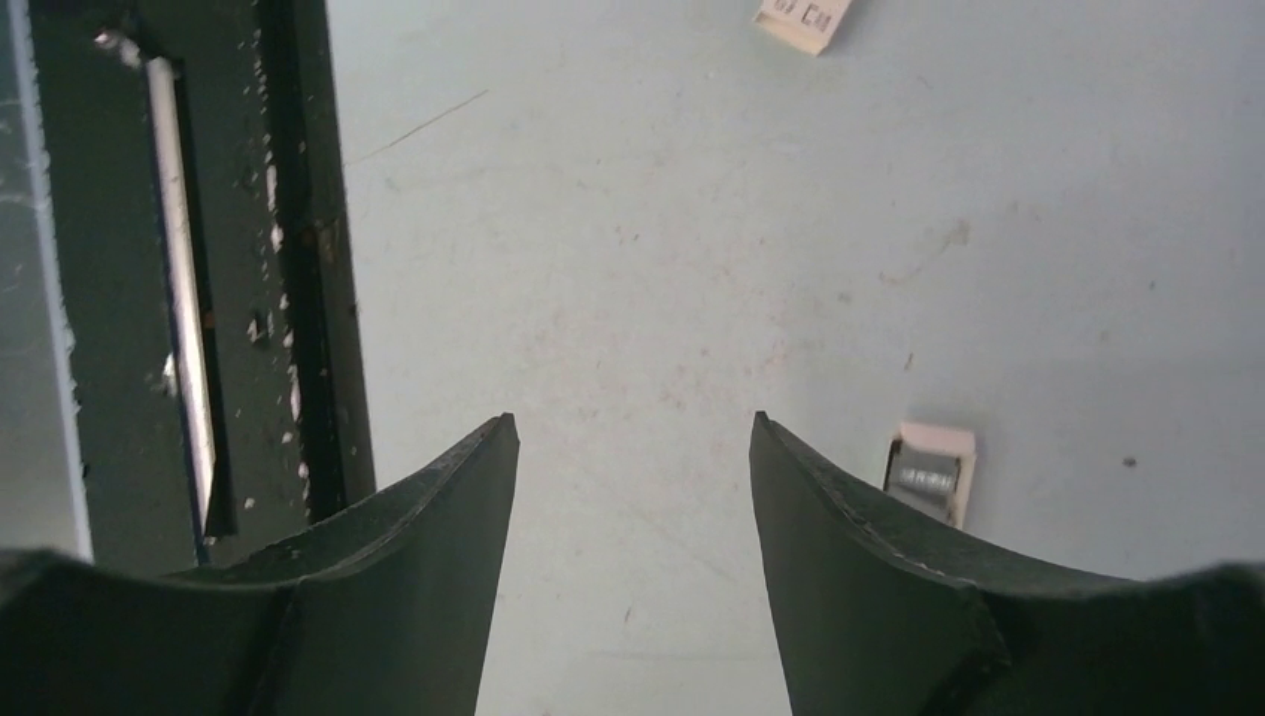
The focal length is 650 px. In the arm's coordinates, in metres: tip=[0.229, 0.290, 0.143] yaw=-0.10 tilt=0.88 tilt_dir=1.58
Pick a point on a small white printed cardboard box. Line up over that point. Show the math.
Small white printed cardboard box: pixel (806, 38)
Where the gripper would land: (672, 391)
Offset right in the picture ≈ 0.055 m
Offset up in the picture ≈ 0.144 m
Picture right, in the arm's axes = (cos(yaw), sin(yaw)) = (cos(-0.10), sin(-0.10)) = (0.995, -0.100)
Picture up, in the arm's axes = (-sin(yaw), cos(yaw)) = (0.100, 0.995)
Move = offset right × picture right + offset up × picture up = 0.055 × (0.995, -0.100) + 0.144 × (0.100, 0.995) = (0.069, 0.138) m
Goal = tip + move = (0.229, 0.290) + (0.069, 0.138) = (0.298, 0.428) m
Distance to move = √(0.069² + 0.138²) = 0.154 m
Lined up before the move (within 0.02 m)? 0.154 ≥ 0.02, so no
